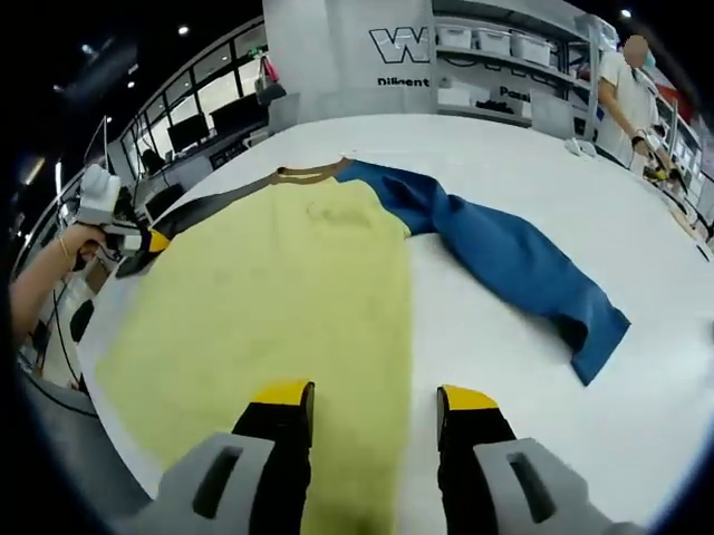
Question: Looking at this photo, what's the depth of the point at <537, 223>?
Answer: 21.8 centimeters

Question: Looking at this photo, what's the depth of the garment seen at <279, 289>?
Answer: 17.8 centimeters

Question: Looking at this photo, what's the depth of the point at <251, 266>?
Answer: 20.2 centimeters

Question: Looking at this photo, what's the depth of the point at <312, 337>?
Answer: 14.7 centimeters

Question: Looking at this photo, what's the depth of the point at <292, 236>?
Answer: 22.4 centimeters

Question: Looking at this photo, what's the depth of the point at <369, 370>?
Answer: 13.1 centimeters

